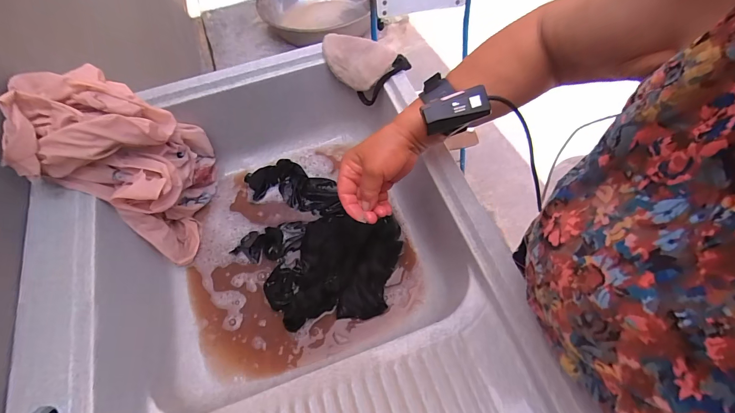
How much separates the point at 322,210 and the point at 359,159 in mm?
257

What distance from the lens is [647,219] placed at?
0.689 feet

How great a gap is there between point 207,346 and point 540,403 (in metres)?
0.47

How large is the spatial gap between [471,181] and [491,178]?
8.3 cm

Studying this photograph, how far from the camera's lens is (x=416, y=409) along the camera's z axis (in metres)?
0.38

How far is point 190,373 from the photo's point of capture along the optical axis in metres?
0.52

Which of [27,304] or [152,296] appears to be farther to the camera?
[152,296]

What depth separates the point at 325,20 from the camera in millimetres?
1821

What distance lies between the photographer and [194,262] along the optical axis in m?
0.61

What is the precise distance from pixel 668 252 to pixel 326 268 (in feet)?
1.46

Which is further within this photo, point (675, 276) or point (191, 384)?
point (191, 384)

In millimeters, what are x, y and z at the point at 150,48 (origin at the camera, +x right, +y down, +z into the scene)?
(-890, -651, 1413)

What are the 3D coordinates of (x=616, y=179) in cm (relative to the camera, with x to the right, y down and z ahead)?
(17.0, -1.8, 23.4)

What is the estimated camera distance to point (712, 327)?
16.4cm

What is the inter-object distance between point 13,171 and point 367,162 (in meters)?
0.43

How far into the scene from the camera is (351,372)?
1.346ft

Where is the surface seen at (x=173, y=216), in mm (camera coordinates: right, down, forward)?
(-340, 17, 604)

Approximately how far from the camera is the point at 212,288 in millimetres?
590

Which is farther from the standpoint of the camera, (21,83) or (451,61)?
(451,61)

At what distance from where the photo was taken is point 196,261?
24.01 inches

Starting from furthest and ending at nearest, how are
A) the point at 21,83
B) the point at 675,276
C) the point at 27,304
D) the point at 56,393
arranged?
the point at 21,83, the point at 27,304, the point at 56,393, the point at 675,276

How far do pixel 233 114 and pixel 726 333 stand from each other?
63.2cm

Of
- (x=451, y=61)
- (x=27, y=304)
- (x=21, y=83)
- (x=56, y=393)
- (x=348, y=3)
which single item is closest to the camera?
(x=56, y=393)
